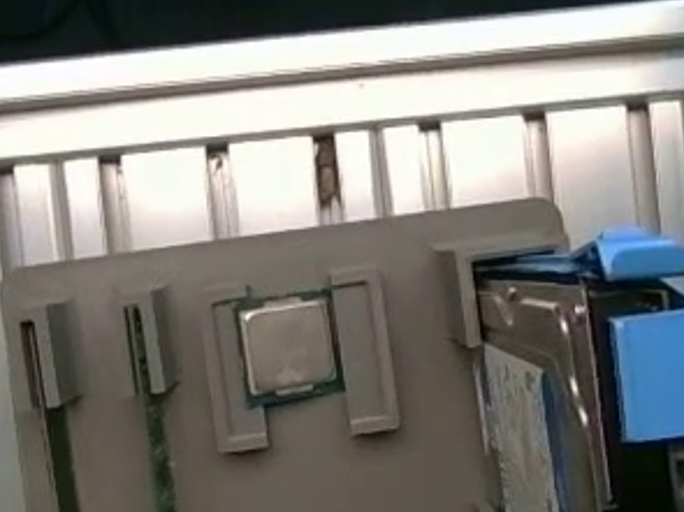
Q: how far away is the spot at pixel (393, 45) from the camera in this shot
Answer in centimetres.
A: Around 34.6 cm.
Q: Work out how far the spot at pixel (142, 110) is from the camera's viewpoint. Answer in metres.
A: Estimated at 0.347 m.
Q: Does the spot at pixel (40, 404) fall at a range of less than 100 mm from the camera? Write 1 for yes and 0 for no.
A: 0
